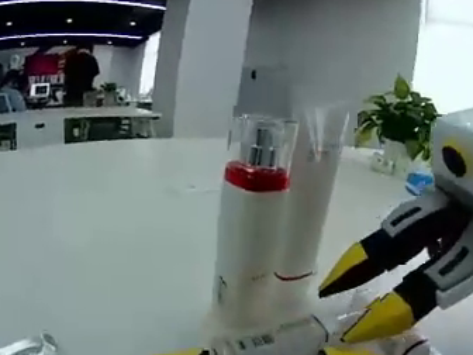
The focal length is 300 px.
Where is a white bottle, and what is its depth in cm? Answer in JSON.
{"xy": [255, 175], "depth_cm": 19.4}
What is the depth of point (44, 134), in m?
1.688
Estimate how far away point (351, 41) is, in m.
2.406
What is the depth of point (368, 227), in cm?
49.2
